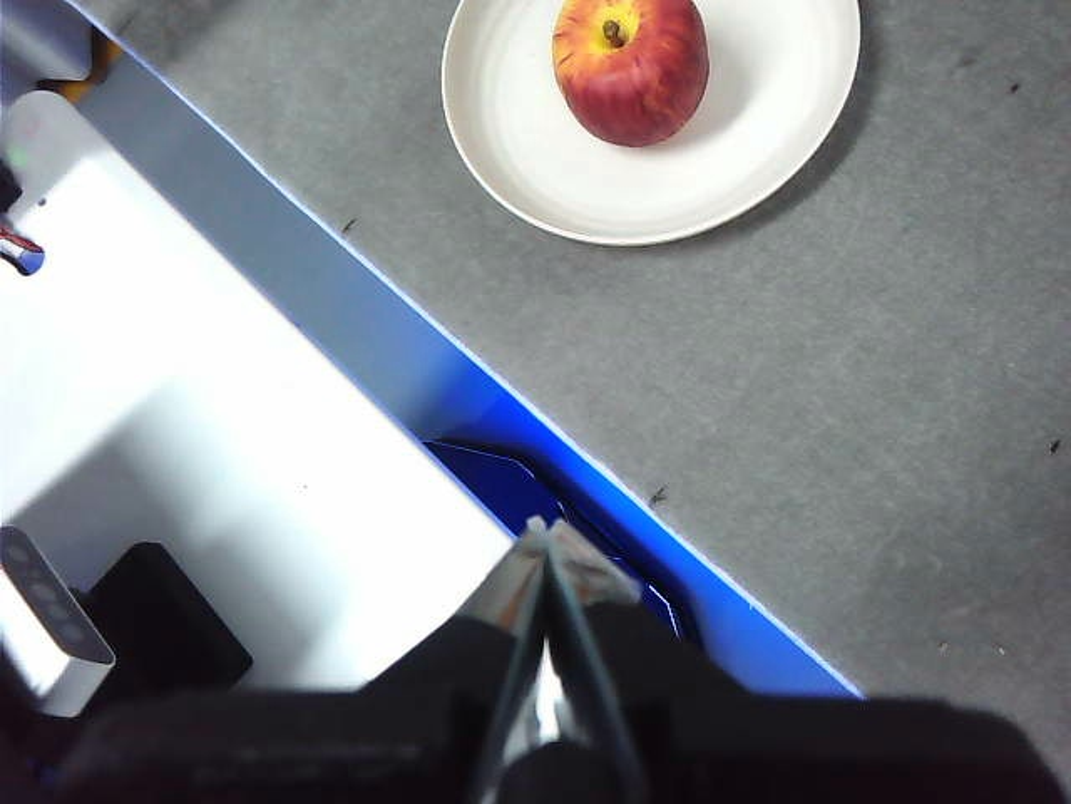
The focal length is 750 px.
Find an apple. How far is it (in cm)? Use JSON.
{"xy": [630, 66], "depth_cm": 31.8}
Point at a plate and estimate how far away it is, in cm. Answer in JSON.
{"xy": [753, 151], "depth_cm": 36.1}
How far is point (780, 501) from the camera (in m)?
0.330
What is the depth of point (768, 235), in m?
0.357
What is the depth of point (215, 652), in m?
0.370
